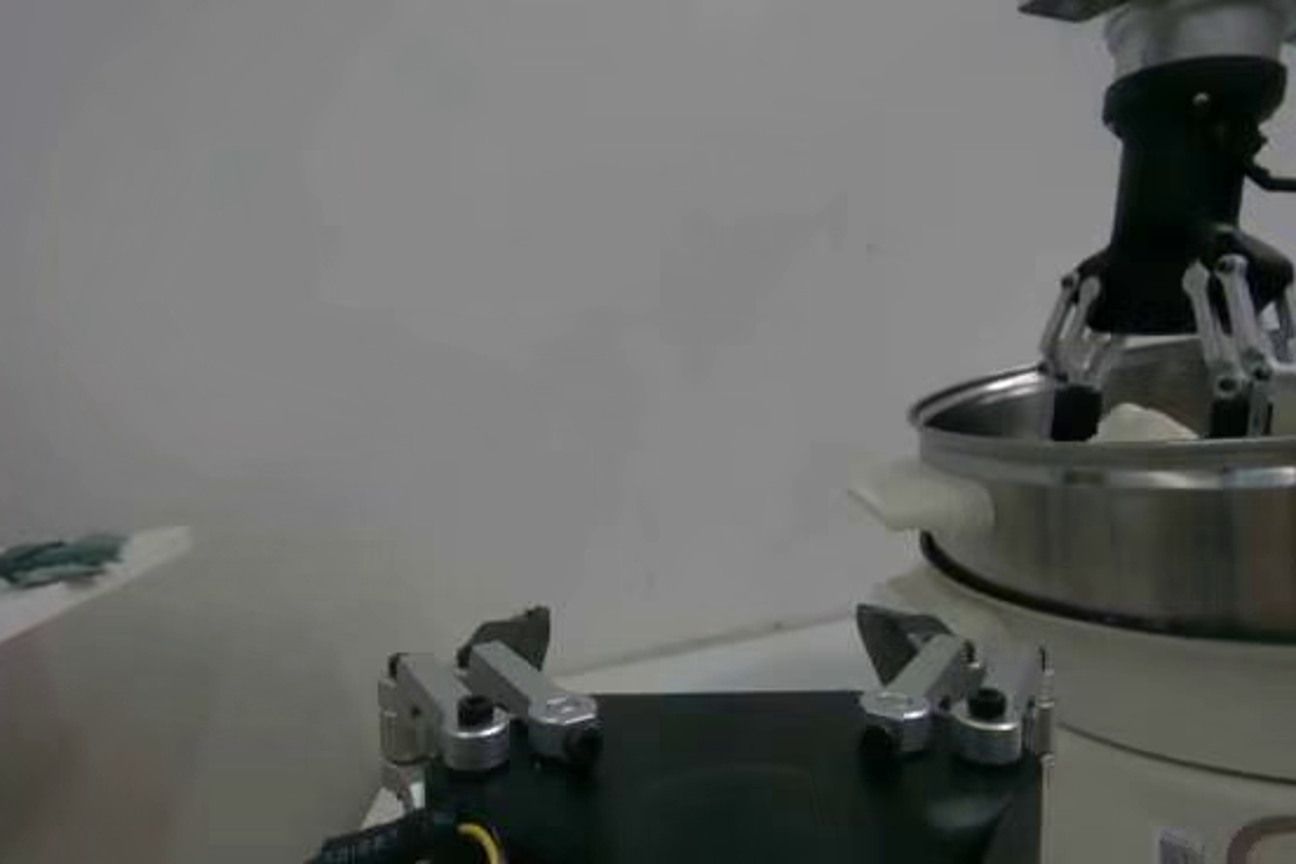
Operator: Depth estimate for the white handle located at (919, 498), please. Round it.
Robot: Approx. 35 cm.
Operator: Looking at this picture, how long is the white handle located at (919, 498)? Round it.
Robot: Approx. 7 cm.
